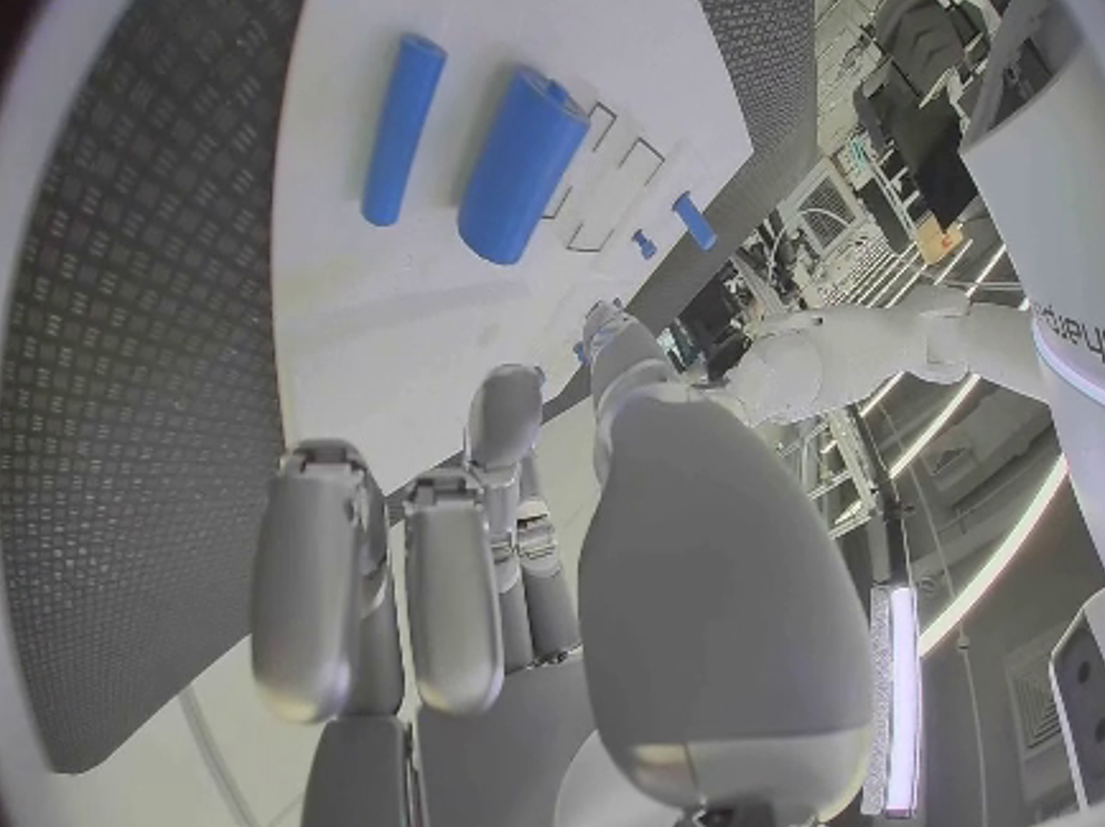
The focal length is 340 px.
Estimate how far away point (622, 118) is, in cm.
14.6
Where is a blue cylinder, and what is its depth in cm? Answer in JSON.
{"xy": [538, 128], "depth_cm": 9.8}
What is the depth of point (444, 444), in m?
0.314
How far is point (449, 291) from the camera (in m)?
0.171
